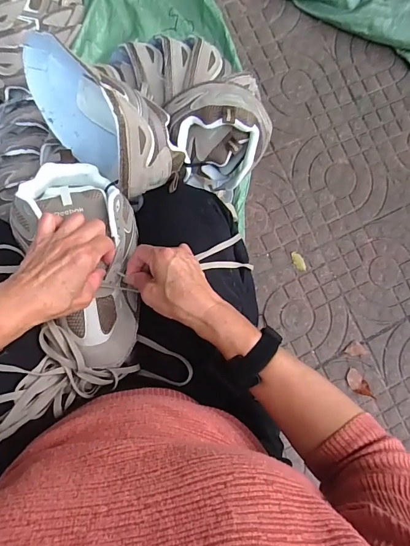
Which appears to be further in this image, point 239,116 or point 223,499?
point 239,116

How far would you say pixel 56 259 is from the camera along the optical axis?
1.216 feet

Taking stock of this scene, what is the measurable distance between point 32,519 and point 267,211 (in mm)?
743

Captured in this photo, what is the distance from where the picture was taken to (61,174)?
45.9cm

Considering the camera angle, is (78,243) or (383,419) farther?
(383,419)

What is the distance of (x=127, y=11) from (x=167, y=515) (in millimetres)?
935

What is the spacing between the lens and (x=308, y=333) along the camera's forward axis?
0.86m

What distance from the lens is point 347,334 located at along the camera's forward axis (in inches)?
34.21

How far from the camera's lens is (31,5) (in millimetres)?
644

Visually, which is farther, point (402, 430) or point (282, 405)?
point (402, 430)

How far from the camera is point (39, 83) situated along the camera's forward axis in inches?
19.96

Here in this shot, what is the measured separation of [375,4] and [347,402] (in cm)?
89.6

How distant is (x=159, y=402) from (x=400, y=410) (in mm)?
744

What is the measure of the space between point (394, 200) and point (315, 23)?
0.46 metres

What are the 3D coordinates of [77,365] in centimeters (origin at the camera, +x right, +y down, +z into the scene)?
(-15.0, 10.8, 43.1)

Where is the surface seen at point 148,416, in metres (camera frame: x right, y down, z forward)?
(-0.051, 0.130, 0.333)

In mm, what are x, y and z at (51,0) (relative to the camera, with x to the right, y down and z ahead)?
(-279, -497, 672)

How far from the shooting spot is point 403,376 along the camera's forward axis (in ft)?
2.88

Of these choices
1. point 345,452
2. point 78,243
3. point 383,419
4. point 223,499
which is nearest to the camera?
point 223,499

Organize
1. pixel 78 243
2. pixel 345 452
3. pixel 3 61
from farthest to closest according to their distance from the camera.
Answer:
1. pixel 3 61
2. pixel 78 243
3. pixel 345 452

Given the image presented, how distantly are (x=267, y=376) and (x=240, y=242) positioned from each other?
245 millimetres

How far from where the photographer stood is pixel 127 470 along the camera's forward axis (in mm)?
245

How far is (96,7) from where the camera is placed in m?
0.78
